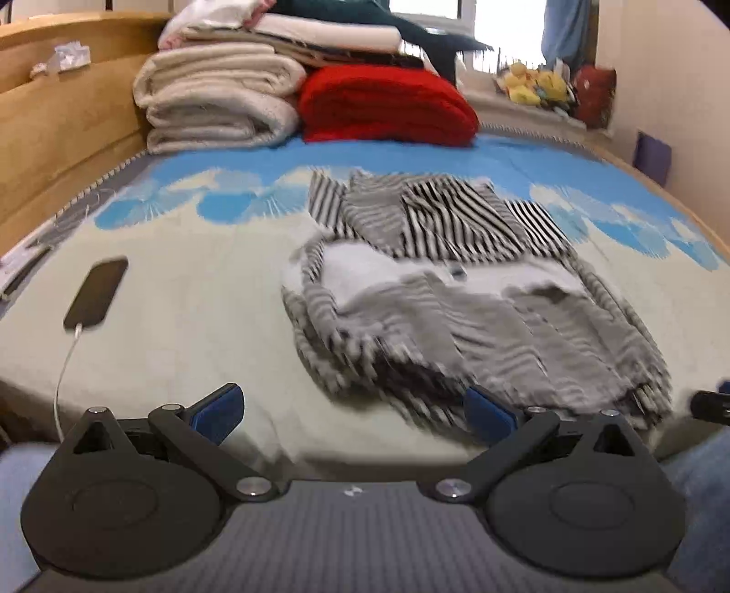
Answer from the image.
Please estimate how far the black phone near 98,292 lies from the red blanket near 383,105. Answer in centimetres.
92.2 cm.
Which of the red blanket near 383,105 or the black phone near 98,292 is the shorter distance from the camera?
The black phone.
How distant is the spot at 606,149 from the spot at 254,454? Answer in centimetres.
204.0 cm.
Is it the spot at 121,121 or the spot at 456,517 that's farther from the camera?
The spot at 121,121.
